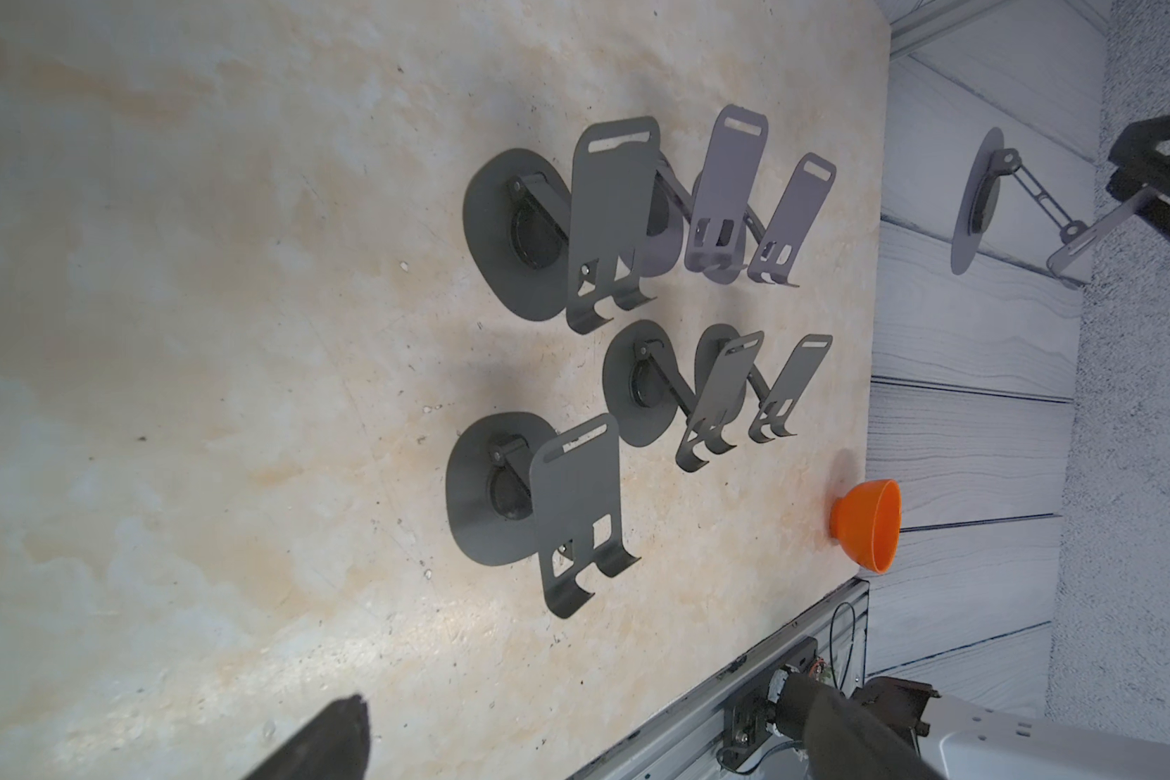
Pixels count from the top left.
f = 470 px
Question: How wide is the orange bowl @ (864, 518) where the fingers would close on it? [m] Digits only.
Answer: 0.093

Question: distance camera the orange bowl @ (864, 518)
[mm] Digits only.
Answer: 571

